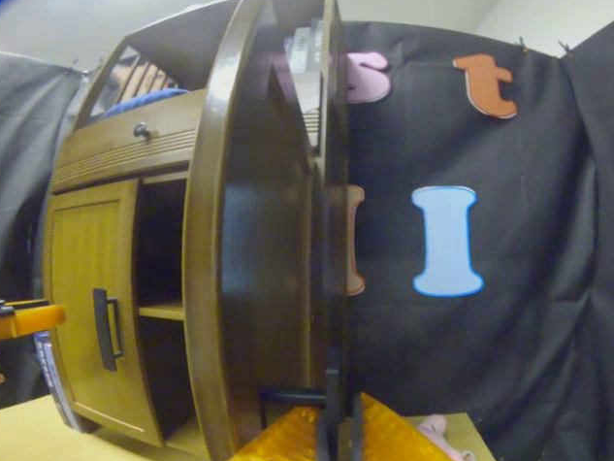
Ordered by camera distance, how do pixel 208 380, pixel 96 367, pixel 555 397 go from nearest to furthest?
pixel 208 380
pixel 96 367
pixel 555 397

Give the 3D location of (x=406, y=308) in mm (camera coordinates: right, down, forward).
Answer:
(236, 206, 689)

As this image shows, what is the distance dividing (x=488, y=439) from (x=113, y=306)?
3.371 feet

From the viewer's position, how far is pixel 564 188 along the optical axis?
648 millimetres

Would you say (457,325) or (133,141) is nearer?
(133,141)

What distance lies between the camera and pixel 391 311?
693 mm

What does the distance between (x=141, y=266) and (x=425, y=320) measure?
0.63 m

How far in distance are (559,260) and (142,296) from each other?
3.184 ft

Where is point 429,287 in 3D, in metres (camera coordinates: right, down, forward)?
(0.287, 0.149, 0.682)

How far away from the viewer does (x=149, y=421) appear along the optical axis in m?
0.38

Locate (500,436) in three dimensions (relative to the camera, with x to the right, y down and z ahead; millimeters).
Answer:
(566, 684, 600)

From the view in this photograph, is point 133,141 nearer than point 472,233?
Yes

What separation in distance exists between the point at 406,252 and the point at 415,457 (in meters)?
0.67

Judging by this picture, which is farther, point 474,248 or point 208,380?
point 474,248

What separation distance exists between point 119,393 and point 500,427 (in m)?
0.98

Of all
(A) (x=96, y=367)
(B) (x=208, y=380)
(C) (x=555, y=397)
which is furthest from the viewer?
(C) (x=555, y=397)

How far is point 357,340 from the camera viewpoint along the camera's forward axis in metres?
0.69

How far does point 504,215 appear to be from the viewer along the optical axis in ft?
2.23

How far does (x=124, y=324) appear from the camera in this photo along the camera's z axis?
40.5 centimetres

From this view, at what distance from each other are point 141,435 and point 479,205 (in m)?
0.93

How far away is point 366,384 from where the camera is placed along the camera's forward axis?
679 mm

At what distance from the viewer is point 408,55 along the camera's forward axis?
0.79 metres

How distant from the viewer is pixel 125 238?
423 millimetres
